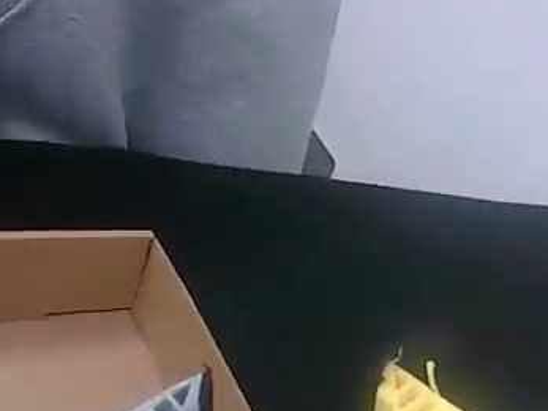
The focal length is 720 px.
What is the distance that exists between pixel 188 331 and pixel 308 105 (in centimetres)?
29.4

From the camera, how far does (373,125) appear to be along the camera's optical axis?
47.54 inches

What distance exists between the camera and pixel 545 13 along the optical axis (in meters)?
0.942

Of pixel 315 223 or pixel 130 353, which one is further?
pixel 315 223

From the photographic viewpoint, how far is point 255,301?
428 mm

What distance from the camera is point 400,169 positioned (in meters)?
1.165

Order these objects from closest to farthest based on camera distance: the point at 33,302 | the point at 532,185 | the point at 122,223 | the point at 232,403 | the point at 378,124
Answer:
1. the point at 232,403
2. the point at 33,302
3. the point at 122,223
4. the point at 532,185
5. the point at 378,124

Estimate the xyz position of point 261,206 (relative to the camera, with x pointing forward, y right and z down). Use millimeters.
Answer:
(515, -9, 1)

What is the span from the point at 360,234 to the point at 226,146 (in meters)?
0.127

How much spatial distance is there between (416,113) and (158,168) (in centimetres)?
69.7

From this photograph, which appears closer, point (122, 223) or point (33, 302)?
point (33, 302)

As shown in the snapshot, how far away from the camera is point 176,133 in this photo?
1.771 feet

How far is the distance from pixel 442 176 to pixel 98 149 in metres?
0.700

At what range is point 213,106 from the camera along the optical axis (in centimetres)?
53.9

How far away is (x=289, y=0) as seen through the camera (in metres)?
0.520

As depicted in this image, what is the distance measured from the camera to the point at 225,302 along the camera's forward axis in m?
0.418

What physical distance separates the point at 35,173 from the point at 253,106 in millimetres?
173

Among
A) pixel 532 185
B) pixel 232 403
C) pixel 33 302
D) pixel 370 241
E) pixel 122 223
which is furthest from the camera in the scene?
pixel 532 185

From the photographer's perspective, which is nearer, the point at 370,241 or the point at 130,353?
the point at 130,353

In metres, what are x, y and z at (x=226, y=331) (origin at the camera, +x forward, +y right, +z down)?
(0.399, -0.027, 0.071)

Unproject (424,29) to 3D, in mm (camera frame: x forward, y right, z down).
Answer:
(1108, 228, -266)

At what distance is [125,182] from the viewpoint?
48.6 centimetres

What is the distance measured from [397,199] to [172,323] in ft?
0.935
